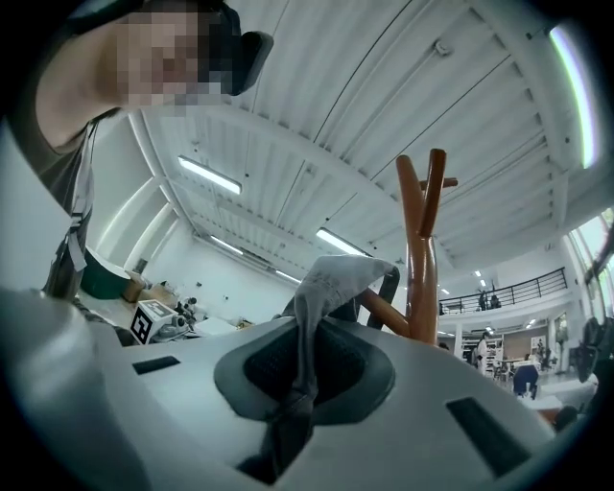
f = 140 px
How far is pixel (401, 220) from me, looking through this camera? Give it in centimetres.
It's 155.5 cm away.

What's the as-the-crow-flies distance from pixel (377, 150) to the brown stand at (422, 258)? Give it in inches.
They're about 57.7 in apart.

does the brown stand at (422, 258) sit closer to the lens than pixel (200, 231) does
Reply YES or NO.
YES

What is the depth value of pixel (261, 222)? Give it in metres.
About 2.902 m.

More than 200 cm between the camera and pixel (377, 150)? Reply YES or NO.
NO

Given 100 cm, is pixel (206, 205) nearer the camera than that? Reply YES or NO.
NO

